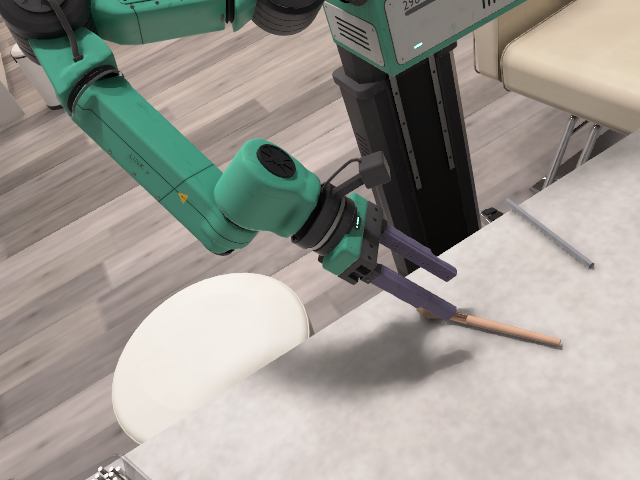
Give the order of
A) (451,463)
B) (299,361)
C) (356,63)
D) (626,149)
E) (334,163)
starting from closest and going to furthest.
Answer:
(451,463) < (299,361) < (626,149) < (356,63) < (334,163)

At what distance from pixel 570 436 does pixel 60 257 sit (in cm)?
228.8

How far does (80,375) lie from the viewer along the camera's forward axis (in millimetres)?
1949

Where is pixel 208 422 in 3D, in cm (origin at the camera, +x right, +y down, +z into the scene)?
(-12.8, 20.9, 69.4)

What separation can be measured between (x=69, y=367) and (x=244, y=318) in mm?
1186

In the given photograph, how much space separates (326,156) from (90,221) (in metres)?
1.048

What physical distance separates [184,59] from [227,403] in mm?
3126

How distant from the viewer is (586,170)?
31.38 inches

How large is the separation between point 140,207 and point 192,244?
16.68 inches

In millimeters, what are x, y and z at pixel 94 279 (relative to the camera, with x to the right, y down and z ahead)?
(-850, 149, 2284)

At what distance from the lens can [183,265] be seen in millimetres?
2186

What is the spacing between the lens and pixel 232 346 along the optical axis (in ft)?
3.373

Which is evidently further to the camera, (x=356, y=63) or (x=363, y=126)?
(x=363, y=126)

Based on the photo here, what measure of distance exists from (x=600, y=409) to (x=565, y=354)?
0.067 m

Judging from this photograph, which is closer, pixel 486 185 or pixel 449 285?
pixel 449 285

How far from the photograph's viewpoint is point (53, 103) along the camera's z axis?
350.2 centimetres

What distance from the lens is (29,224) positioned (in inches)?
106.67

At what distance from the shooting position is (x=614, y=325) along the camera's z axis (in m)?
0.629

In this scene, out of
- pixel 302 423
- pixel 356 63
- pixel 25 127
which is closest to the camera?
pixel 302 423

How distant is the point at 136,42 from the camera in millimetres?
657

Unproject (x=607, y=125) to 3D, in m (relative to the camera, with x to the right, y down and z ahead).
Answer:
(0.673, -0.268, 1.419)

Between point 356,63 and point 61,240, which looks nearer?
point 356,63

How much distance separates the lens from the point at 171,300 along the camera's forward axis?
3.835 ft
